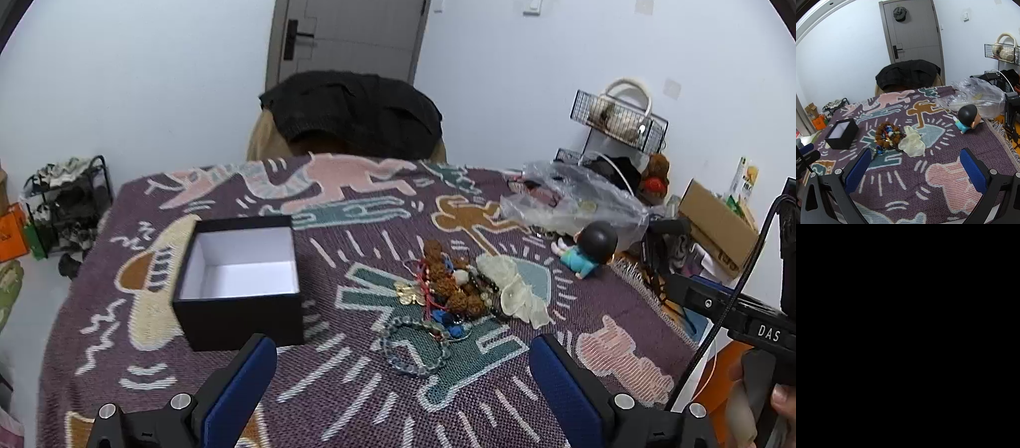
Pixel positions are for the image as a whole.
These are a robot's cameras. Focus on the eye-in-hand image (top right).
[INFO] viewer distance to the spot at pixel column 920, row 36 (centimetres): 140
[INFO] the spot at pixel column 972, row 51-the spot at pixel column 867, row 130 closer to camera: spot at pixel column 867, row 130
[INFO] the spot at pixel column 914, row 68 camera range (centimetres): 75
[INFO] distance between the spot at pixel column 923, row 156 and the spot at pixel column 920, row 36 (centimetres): 179
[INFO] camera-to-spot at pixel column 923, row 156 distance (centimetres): 25
